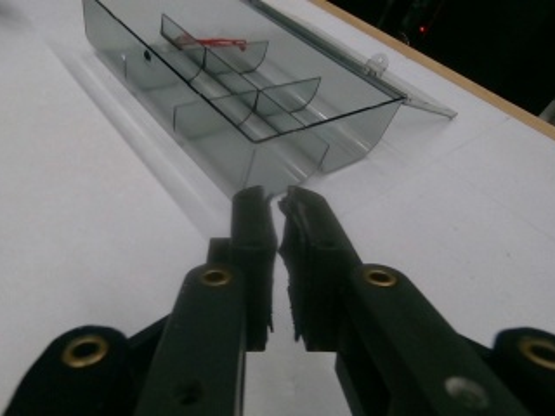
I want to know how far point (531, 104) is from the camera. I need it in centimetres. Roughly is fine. 146 centimetres
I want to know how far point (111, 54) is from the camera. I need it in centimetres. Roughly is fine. 24 centimetres
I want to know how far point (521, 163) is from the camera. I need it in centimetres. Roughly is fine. 31 centimetres
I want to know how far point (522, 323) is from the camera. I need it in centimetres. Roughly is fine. 19 centimetres
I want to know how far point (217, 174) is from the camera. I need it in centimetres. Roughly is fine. 19 centimetres
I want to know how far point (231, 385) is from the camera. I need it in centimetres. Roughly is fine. 5 centimetres
